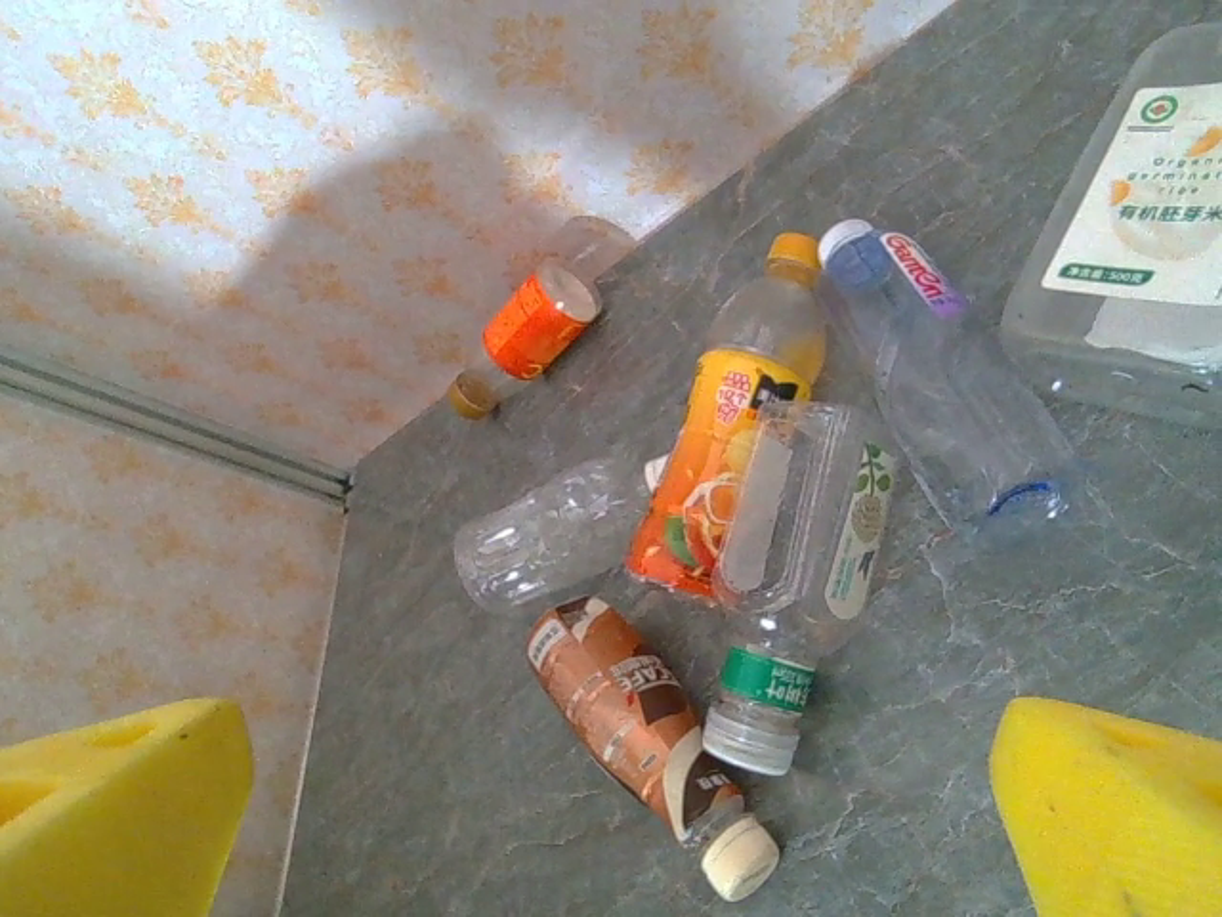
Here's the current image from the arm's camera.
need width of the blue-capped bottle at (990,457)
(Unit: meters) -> It measures about 0.053 metres.
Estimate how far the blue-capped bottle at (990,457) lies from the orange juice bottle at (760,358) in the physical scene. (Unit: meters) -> The distance is about 0.130 metres.
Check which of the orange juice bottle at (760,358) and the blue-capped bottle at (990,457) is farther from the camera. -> The orange juice bottle.
